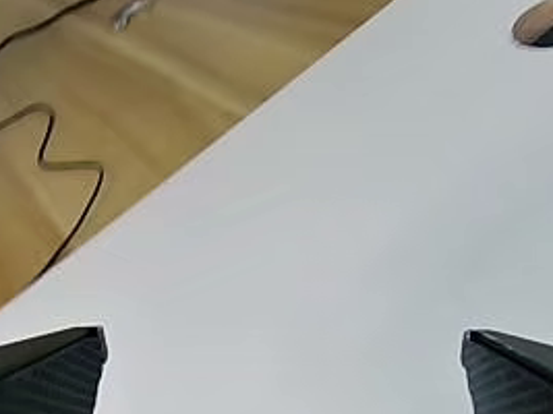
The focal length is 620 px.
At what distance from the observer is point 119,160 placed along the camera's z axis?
433mm

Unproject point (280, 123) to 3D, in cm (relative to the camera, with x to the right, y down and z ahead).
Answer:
(0.3, -4.7, 37.6)

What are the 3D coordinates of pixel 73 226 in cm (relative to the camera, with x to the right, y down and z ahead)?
(-12.5, 1.3, 39.4)

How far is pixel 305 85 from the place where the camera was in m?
0.396

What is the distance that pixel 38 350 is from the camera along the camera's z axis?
0.084 meters

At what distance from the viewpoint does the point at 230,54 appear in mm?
481

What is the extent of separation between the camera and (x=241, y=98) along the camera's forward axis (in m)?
0.424

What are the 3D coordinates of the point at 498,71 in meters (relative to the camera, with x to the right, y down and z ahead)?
(0.110, -0.066, 0.323)

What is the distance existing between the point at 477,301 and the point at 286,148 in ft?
0.533

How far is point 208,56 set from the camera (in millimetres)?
495

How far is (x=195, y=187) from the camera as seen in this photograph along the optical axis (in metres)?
0.363

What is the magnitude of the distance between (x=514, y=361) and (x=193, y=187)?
0.297 meters

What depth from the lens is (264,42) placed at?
0.471 meters

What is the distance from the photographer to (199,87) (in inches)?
18.21
